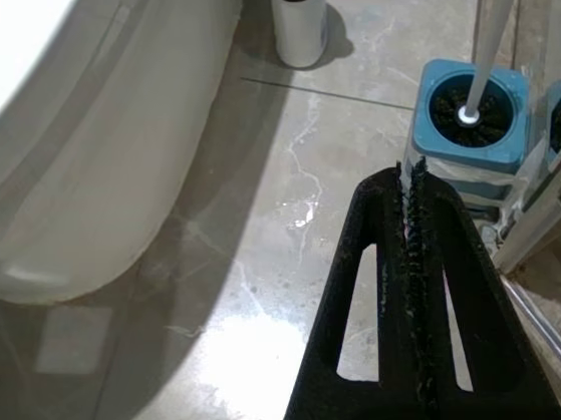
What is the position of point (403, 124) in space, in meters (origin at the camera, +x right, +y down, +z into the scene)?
(0.146, -0.102, 0.762)

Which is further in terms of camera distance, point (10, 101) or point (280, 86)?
point (280, 86)

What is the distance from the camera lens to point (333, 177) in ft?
2.40

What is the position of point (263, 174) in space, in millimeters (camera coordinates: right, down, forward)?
(-20, -40, 733)

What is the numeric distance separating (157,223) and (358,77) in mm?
298

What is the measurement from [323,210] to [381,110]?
0.15 meters

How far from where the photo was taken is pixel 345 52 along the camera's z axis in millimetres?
796

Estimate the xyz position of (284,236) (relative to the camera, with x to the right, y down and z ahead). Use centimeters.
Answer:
(0.4, 2.8, 70.4)

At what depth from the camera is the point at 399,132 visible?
756mm

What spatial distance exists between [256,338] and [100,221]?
7.63 inches

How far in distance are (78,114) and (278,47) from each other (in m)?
0.39

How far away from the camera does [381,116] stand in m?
0.76

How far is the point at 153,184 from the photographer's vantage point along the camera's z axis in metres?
0.66

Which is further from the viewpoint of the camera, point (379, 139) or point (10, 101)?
point (379, 139)

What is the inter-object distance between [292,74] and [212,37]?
0.349ft

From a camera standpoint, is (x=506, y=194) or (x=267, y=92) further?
(x=267, y=92)

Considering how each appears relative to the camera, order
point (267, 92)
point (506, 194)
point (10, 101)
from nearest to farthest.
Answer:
point (10, 101), point (506, 194), point (267, 92)

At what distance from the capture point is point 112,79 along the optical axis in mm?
494

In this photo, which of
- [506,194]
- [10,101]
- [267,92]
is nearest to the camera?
[10,101]

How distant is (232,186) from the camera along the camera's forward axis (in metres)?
0.73

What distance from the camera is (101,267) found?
0.64 m

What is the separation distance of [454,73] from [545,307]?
248 millimetres

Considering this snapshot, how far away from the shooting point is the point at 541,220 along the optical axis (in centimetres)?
50.6
